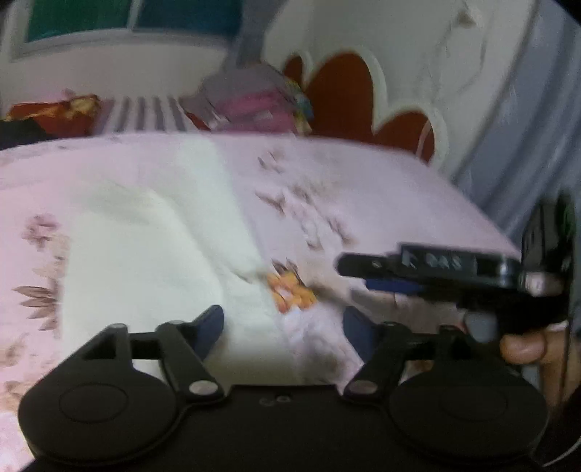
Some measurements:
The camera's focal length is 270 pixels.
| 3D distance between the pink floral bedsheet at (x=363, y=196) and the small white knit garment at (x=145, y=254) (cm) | 37.2 |
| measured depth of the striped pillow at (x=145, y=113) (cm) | 114.3 |
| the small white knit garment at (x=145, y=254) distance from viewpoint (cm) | 23.5 |
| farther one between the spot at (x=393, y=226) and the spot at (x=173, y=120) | spot at (x=173, y=120) |
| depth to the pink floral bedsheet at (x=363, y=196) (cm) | 46.6 |
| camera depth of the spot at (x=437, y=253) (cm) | 15.5 |
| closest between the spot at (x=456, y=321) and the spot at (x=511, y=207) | spot at (x=456, y=321) |
